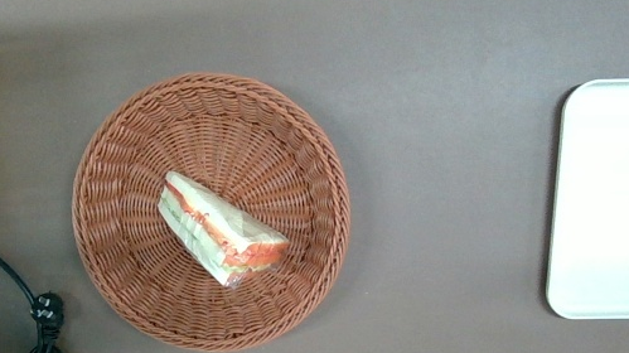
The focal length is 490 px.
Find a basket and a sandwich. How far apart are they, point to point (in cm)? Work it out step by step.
Basket: pixel (121, 269), depth ≈ 55.1 cm
Sandwich: pixel (219, 230), depth ≈ 46.0 cm
Offset across the image ≈ 12.8 cm
Depth offset = 55.1 − 46.0 = 9.1 cm
Straight-line distance = √(offset across the image² + depth offset²) = √(12.8² + 9.1²) = 15.7 cm
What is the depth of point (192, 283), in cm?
56.8
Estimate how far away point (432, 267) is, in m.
0.566
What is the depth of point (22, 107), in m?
0.548
